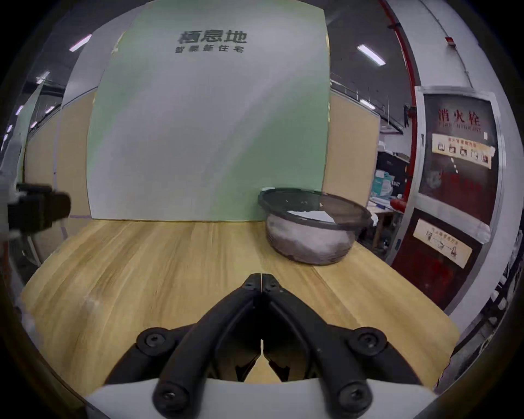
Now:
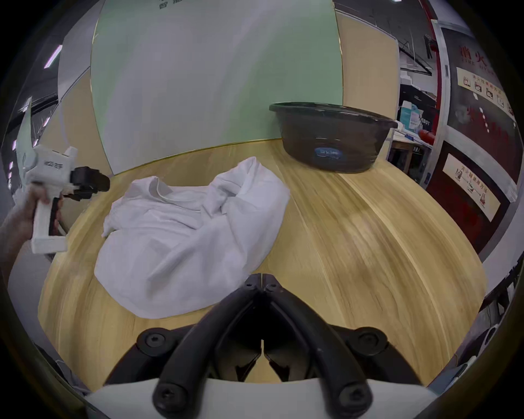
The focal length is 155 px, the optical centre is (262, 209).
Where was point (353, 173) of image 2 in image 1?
[328, 265]
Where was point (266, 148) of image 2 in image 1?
[248, 232]
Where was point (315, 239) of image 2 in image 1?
hidden
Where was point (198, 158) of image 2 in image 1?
[180, 233]
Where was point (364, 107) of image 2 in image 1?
[341, 187]
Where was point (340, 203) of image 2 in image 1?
[316, 303]
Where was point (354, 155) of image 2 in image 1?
[331, 252]
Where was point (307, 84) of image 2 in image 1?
[292, 169]
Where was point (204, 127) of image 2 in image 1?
[189, 199]
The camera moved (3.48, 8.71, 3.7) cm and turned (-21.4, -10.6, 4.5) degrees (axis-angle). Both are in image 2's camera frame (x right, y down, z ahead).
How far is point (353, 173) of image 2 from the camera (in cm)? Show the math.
Match in image 1: (328, 265)
Lens distortion: too large to triangulate
Estimated depth ≈ 34.4 cm
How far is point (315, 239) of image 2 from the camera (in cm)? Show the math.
Match in image 1: hidden, so can't triangulate
Estimated depth ≈ 20.7 cm
